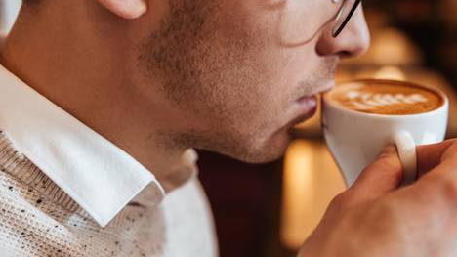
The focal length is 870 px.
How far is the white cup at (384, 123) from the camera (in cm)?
45.3
